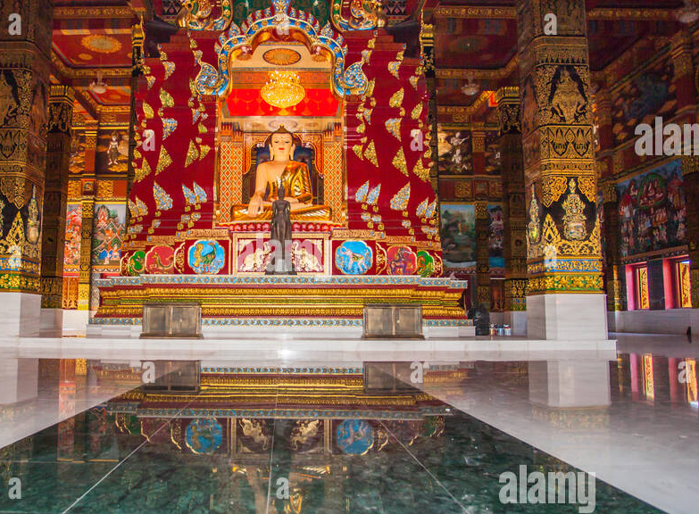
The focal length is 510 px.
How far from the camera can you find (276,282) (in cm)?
920

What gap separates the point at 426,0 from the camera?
45.7 ft

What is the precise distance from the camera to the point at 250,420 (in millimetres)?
2560

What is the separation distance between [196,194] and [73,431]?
34.8 feet

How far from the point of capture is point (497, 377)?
485cm

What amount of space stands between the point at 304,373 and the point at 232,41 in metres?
10.6

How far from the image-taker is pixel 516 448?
220cm

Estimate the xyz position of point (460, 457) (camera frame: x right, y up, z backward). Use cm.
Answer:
(42, -80, -204)

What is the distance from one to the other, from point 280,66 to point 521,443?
12668 millimetres

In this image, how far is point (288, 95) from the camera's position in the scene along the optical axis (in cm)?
1306

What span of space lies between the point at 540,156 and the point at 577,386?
5.53 metres

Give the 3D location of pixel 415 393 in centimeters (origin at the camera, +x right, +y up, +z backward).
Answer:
(45, -99, -368)

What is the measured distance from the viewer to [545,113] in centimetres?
897

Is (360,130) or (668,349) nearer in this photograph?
(668,349)

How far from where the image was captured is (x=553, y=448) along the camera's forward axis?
2194 mm

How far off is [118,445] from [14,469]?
0.44 metres

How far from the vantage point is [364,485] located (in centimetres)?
164

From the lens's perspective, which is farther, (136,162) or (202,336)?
(136,162)

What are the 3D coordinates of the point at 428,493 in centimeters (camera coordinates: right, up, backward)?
(24, -75, -160)

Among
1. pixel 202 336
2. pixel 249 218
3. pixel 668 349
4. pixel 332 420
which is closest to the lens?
pixel 332 420

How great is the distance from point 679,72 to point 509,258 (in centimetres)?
704

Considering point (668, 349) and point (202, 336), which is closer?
point (202, 336)

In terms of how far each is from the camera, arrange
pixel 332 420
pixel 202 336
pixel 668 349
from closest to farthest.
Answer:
1. pixel 332 420
2. pixel 202 336
3. pixel 668 349
